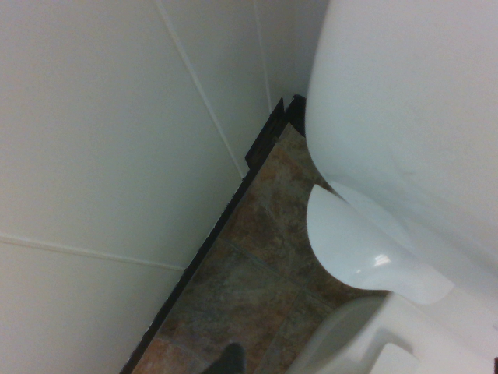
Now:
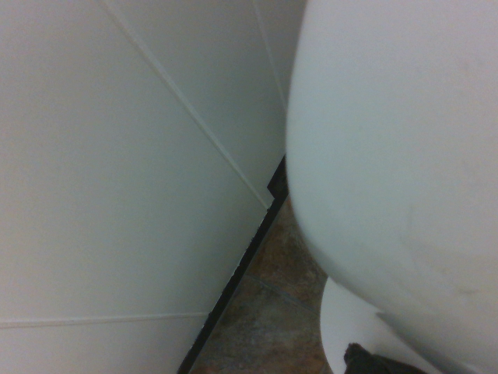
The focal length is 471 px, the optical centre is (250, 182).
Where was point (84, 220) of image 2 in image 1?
[106, 165]
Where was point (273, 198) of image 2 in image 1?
[248, 168]
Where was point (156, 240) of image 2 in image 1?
[154, 192]
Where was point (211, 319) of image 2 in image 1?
[186, 275]
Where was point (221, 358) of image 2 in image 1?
[192, 312]
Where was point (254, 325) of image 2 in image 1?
[224, 283]
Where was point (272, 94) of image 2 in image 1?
[258, 73]
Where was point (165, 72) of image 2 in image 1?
[179, 47]
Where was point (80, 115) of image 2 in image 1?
[116, 77]
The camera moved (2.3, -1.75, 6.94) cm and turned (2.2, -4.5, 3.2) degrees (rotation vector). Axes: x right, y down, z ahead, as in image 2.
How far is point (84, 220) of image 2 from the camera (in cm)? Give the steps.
In image 1: (106, 165)
Lens distortion: small
With the camera's turn undone = (106, 165) rotated by (-2.2, 4.5, -3.2) degrees = (145, 190)
Shift in x = 145 − 84 = 61 px
Pixels from centre = 145 − 250 = -105 px
Depth = (focal length × move right − pixels from centre × move ahead) ÷ shift = (471 × 2.3 − (-105) × 6.94) ÷ 61 = (1083.3 − (-728.7)) ÷ 61 = 1812 ÷ 61 = 29.7 cm
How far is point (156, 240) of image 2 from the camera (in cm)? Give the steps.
In image 1: (154, 192)
Lens distortion: small
With the camera's turn undone = (154, 192) rotated by (-2.2, 4.5, -3.2) degrees = (193, 214)
Shift in x = 193 − 156 = 37 px
Pixels from centre = 193 − 250 = -57 px
Depth = (focal length × move right − pixels from centre × move ahead) ÷ shift = (471 × 2.3 − (-57) × 6.94) ÷ 37 = (1083.3 − (-395.58)) ÷ 37 = 1478.88 ÷ 37 = 40.0 cm
